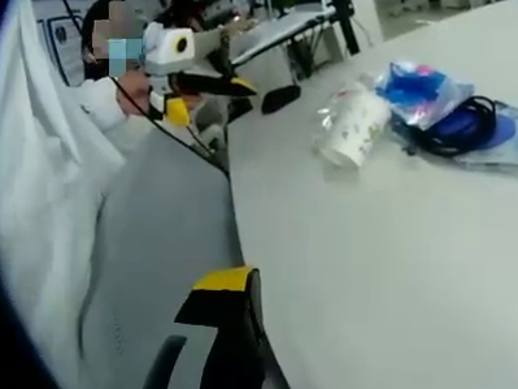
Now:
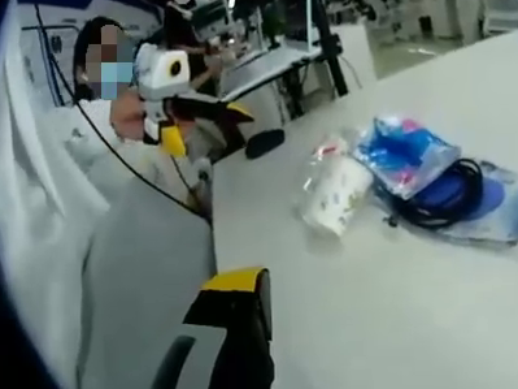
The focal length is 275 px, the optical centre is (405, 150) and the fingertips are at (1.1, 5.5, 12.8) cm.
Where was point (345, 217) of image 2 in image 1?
[365, 147]
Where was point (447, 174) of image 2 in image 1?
[461, 110]
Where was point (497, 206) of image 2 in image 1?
[510, 137]
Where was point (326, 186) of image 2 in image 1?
[347, 118]
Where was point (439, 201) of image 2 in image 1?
[454, 131]
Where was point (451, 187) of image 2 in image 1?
[465, 121]
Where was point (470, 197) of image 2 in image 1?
[484, 128]
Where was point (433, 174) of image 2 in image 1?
[448, 107]
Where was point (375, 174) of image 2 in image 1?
[393, 111]
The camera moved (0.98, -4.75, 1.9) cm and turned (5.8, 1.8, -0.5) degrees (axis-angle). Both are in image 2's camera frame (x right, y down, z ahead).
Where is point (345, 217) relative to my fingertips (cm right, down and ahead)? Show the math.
Same point in image 1: (365, 147)
Lens distortion: too large to triangulate
Depth by eye: about 30.0 cm
Right of the camera: about -6.8 cm
Down from the camera: about 7.7 cm
Offset = (right, down, depth) - fingertips = (-6.8, 7.7, 30.0) - (1.1, 5.5, 12.8) = (-7.9, 2.2, 17.2) cm
Between the fingers? no
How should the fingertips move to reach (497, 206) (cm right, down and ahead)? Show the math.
Same point in image 1: (510, 137)
Lens distortion: too large to triangulate
Depth by eye: about 29.5 cm
Right of the camera: about 10.4 cm
Down from the camera: about 6.3 cm
Offset = (right, down, depth) - fingertips = (10.4, 6.3, 29.5) - (1.1, 5.5, 12.8) = (9.3, 0.8, 16.7) cm
Between the fingers? no
